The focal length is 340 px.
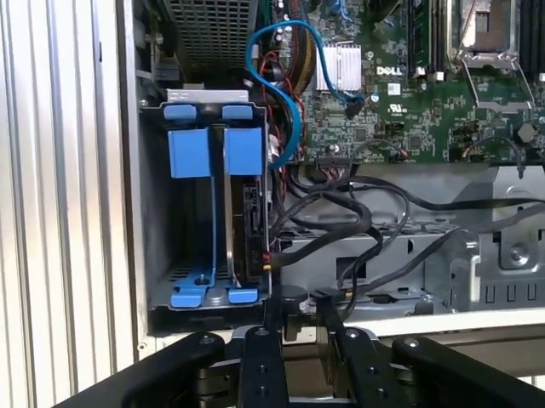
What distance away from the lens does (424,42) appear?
0.314 meters

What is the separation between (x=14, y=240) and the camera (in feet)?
1.042

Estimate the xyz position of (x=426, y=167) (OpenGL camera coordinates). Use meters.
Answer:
(0.166, 0.045, -0.362)

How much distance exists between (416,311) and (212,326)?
0.402 feet

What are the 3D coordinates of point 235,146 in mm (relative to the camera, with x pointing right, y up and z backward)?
(-20, 35, -188)

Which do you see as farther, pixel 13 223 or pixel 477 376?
pixel 13 223

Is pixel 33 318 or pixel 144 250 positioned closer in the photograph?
pixel 144 250

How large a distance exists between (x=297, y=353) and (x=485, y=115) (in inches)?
12.82

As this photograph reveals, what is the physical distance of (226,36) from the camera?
22.8cm

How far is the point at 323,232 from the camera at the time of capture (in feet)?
0.985

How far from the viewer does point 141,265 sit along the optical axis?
0.176 m

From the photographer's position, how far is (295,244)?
0.252 meters

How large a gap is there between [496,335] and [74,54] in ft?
1.353

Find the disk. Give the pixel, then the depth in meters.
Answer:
(252,216), 0.197 meters

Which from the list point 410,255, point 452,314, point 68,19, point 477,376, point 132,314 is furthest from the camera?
point 68,19

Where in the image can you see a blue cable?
[295, 116]

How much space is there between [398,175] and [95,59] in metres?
0.326

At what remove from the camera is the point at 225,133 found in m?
0.186

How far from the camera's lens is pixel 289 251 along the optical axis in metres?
0.251
